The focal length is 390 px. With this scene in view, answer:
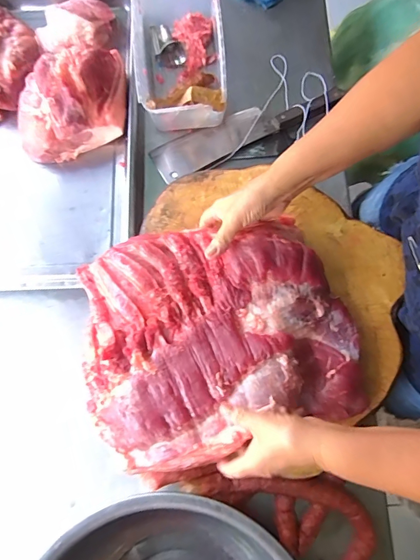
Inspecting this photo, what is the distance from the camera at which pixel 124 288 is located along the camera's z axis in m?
0.542

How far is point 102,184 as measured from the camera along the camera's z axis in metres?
0.699

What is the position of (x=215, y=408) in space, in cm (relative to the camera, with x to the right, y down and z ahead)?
(0.8, 15.5, 49.0)

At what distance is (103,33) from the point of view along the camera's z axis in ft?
2.404

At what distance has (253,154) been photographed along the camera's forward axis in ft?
2.292

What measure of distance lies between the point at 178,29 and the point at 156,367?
63.0 cm

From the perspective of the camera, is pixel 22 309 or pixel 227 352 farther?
pixel 22 309

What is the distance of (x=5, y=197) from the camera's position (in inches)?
27.78

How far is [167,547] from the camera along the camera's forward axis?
1.935ft

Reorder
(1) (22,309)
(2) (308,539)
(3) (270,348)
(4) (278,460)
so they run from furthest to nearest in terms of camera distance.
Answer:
(1) (22,309) > (2) (308,539) > (3) (270,348) > (4) (278,460)

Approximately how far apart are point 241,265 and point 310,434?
8.27 inches

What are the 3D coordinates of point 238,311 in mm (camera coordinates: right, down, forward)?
(37, 40, 507)

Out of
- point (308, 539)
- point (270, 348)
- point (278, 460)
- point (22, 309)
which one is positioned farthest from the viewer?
point (22, 309)

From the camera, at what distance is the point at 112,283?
54.2 centimetres

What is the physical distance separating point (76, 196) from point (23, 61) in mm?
263

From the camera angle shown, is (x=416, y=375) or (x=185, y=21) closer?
(x=416, y=375)

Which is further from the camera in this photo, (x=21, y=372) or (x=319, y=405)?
(x=21, y=372)

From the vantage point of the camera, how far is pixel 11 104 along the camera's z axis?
697mm

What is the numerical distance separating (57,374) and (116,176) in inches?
13.60

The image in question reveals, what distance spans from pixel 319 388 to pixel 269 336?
9.8cm

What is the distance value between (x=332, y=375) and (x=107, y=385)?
0.289 metres

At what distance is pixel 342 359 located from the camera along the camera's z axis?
1.673 ft

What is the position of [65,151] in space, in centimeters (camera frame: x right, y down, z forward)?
(-25.1, -22.5, 68.3)
